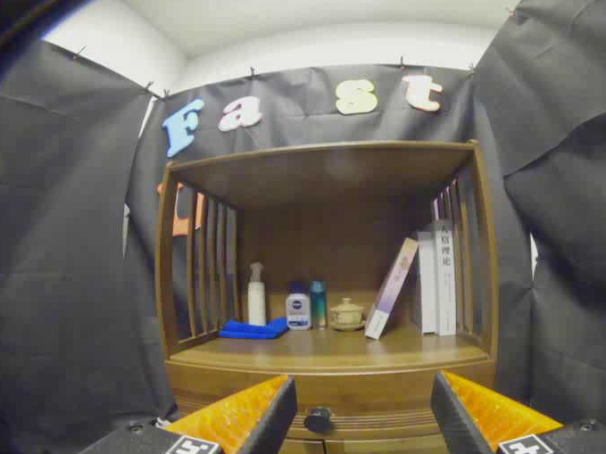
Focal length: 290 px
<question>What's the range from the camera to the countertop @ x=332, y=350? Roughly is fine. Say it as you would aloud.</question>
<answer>Forty-six centimetres</answer>
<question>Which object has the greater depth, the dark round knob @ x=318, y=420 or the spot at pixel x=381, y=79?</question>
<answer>The spot at pixel x=381, y=79</answer>
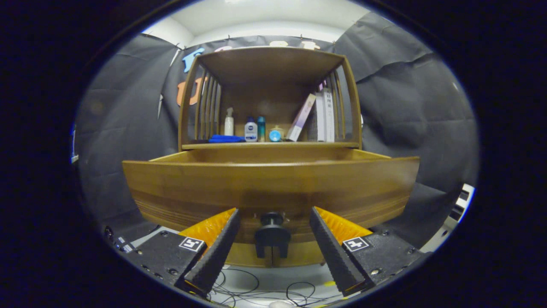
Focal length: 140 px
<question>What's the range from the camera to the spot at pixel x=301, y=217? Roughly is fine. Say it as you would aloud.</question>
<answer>Fifteen centimetres</answer>
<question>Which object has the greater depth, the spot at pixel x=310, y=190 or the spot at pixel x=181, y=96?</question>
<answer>The spot at pixel x=181, y=96</answer>
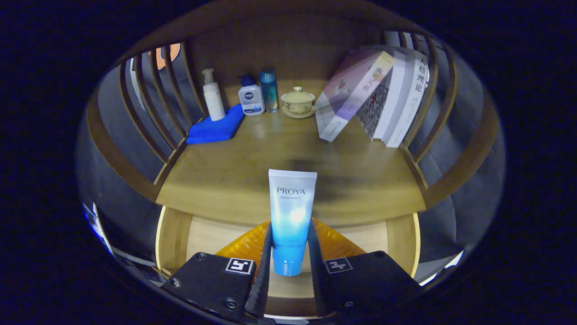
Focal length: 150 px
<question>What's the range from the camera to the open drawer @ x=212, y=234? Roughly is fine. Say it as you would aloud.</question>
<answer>Twenty-five centimetres</answer>
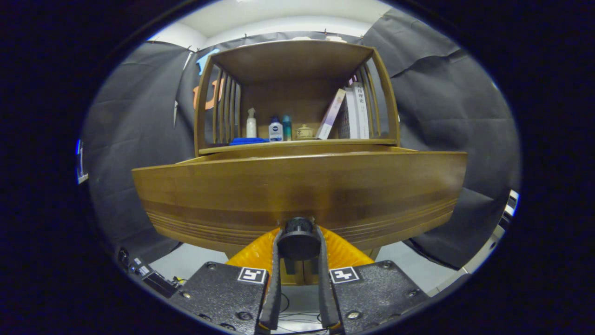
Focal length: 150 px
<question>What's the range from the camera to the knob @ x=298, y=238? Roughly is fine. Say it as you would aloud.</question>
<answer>Ten centimetres</answer>
